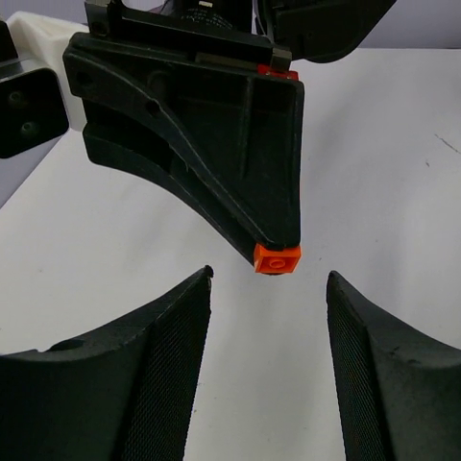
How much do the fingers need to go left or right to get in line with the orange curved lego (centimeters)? right: 0.1 centimetres
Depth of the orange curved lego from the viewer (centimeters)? 14.3 centimetres
